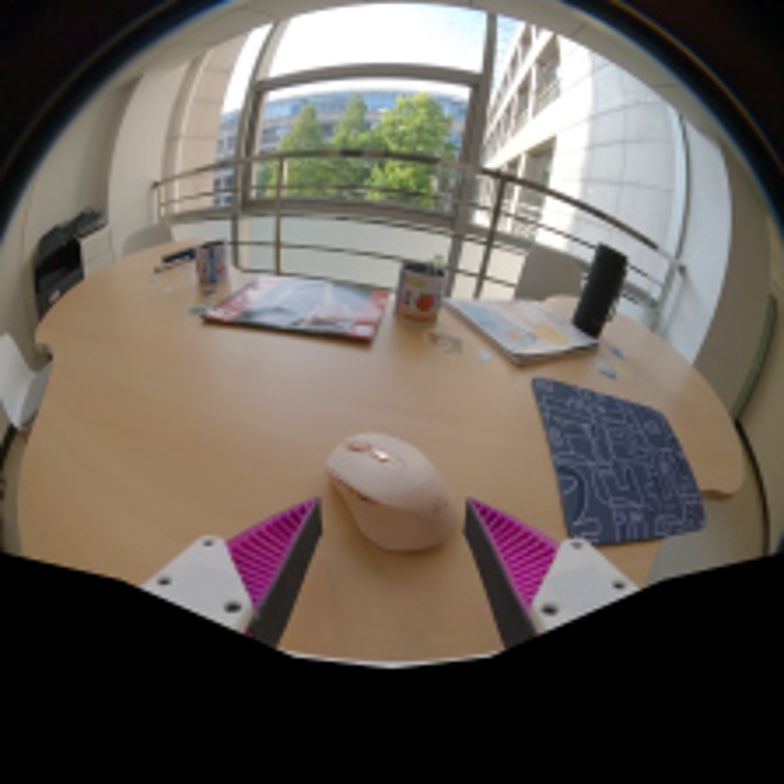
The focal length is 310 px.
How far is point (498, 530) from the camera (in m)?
0.116
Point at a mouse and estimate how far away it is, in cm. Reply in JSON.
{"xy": [393, 495], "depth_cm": 19.1}
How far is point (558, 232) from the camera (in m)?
1.403
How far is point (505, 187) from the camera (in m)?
1.286
